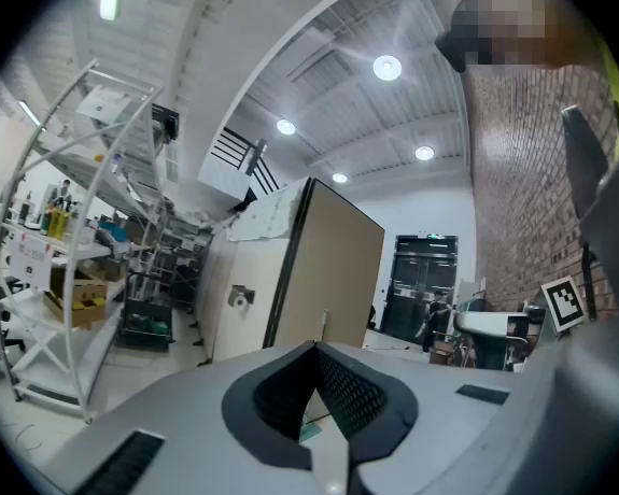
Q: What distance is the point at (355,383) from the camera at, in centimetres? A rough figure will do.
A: I'd estimate 6 centimetres.
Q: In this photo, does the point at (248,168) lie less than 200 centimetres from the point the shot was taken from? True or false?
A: False
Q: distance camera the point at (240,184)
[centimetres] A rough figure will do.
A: Close to 229 centimetres.
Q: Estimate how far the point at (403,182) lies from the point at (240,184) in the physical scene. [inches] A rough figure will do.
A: Approximately 167 inches.
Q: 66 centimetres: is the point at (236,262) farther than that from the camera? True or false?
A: True
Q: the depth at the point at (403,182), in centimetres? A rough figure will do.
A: About 412 centimetres.
